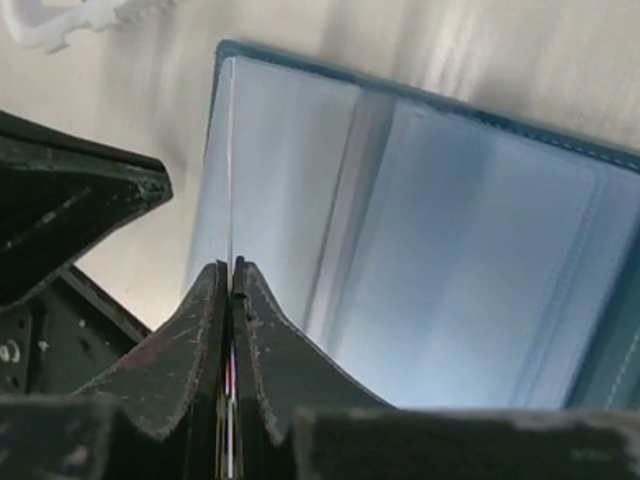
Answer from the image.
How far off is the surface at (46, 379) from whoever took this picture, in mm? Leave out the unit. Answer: 361
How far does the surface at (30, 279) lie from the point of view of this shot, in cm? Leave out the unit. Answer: 22.8
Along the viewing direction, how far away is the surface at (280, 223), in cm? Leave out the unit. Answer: 22.5
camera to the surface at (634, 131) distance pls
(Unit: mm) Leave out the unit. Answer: 161
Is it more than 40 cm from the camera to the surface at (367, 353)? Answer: no
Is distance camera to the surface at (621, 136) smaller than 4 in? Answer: no
